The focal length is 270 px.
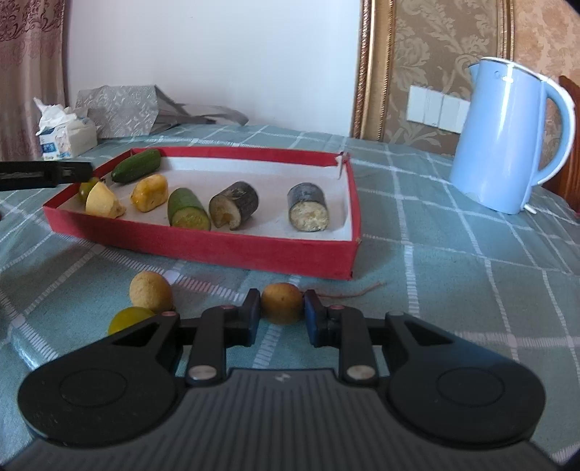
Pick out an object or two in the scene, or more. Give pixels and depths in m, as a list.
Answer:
- brown ball (281, 302): 0.132 m
- woven checked cloth (453, 253): 0.226 m
- kettle (503, 138): 0.280 m

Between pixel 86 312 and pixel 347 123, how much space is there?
0.730 m

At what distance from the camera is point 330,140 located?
54.0 cm

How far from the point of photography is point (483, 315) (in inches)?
6.29

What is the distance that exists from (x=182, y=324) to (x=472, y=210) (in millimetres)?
378

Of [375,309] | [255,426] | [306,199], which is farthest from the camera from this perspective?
[306,199]

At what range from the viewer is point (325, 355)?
5.65 inches

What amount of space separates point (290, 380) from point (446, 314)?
165mm

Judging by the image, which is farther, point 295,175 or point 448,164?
point 448,164

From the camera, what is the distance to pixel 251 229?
24.3cm

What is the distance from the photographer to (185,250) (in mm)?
195

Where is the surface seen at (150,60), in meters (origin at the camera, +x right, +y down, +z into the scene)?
(-0.454, -0.586, 0.722)

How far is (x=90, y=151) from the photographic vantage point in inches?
18.75

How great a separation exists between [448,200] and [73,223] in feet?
1.483

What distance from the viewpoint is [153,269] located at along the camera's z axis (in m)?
0.197

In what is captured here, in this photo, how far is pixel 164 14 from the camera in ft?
2.042

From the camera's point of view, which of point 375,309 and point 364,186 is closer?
point 375,309

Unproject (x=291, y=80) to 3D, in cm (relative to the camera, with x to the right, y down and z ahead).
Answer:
(2.7, -41.6, 67.7)
